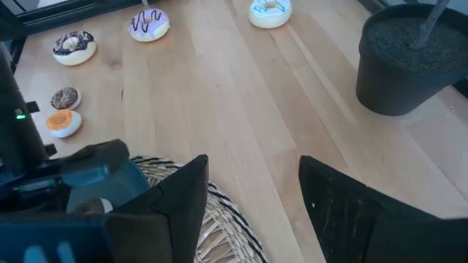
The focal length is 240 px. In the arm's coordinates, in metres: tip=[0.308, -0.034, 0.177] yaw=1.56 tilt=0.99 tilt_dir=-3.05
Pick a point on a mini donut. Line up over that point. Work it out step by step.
Mini donut: at (270, 12)
Where the gripper would land: (268, 245)
Error right in the picture: about 0.039 m
Error up in the picture: about 0.394 m
Picture right, in the arm's axes = (cos(yaw), sin(yaw)) = (cos(1.56), sin(1.56)) = (0.011, 1.000)
Picture up, in the arm's axes = (-sin(yaw), cos(yaw)) = (-1.000, 0.011)
Move = error right * picture right + error up * picture up = 0.039 * (0.011, 1.000) + 0.394 * (-1.000, 0.011) = (-0.394, 0.043) m
Target = tip + move = (0.308, -0.034) + (-0.394, 0.043) = (-0.086, 0.009) m
Length of the move = sqrt((-0.394)^2 + 0.043^2) = 0.396 m
Already lined up (within 0.02 m)? 0.396 >= 0.02, so no
